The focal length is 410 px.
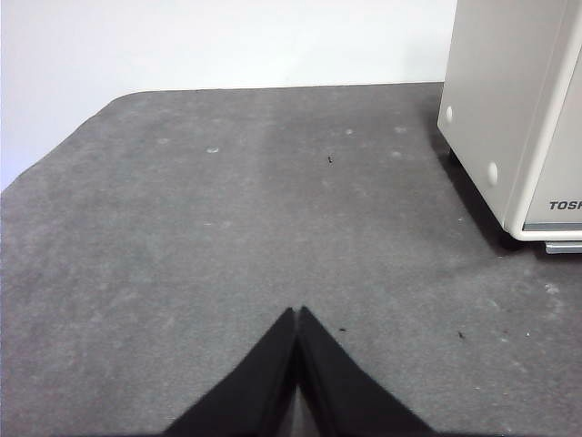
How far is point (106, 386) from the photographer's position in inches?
9.46

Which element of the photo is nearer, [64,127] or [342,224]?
[342,224]

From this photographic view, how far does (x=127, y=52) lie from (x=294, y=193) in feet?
1.470

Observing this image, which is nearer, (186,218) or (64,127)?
(186,218)

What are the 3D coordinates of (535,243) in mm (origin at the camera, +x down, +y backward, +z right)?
(19, -331, 189)

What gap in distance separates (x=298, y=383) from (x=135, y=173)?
1.326 feet

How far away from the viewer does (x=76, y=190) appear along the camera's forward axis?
17.15 inches

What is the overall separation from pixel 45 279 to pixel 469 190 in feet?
1.244

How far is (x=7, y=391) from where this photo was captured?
239 millimetres

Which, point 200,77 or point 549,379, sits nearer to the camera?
point 549,379

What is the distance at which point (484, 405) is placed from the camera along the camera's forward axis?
0.727 ft

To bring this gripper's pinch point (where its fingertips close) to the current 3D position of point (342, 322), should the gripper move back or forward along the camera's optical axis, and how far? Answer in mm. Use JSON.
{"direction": "forward", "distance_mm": 150}

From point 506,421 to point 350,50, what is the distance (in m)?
0.595

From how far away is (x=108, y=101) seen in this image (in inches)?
28.15

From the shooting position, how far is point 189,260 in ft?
1.090

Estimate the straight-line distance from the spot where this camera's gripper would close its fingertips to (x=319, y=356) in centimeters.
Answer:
3.4

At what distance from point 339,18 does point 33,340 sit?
592 mm

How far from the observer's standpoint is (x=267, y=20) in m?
0.648

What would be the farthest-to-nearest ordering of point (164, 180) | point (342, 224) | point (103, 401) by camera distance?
point (164, 180) → point (342, 224) → point (103, 401)

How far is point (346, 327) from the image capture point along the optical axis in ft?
0.883

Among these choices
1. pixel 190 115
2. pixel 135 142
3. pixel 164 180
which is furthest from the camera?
pixel 190 115

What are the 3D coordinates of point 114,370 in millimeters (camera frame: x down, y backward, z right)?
(91, -249, -110)

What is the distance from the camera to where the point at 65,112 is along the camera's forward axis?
72.7 centimetres

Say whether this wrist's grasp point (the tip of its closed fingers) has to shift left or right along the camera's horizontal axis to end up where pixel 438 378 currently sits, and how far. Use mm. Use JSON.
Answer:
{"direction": "right", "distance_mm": 79}

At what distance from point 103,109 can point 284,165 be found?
1.182 feet

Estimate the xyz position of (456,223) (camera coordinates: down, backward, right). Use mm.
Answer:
(4, -360, 137)

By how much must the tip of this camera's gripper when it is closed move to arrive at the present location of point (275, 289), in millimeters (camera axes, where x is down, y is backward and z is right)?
(21, -178, -18)
